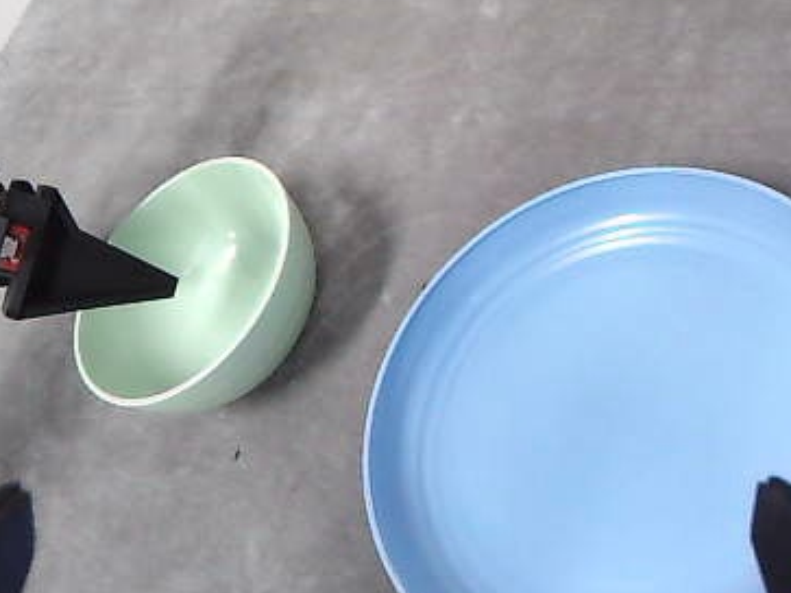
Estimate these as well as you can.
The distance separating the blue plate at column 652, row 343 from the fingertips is 269 mm.
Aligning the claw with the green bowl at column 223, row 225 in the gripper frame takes 93 mm to the left and 98 mm down.
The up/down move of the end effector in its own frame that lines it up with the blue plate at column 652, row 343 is 87 mm down.
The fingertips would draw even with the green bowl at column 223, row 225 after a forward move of 412 mm.
